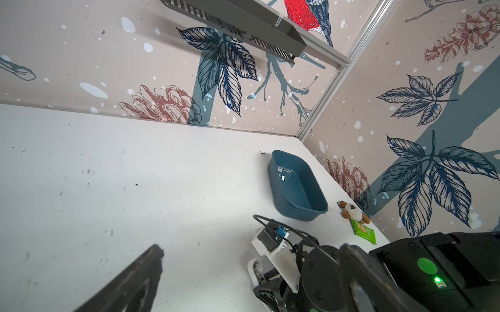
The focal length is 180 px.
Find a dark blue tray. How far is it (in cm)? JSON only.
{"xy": [287, 167], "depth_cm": 70.1}
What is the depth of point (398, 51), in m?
0.67
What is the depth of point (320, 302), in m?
0.17
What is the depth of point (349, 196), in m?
0.76
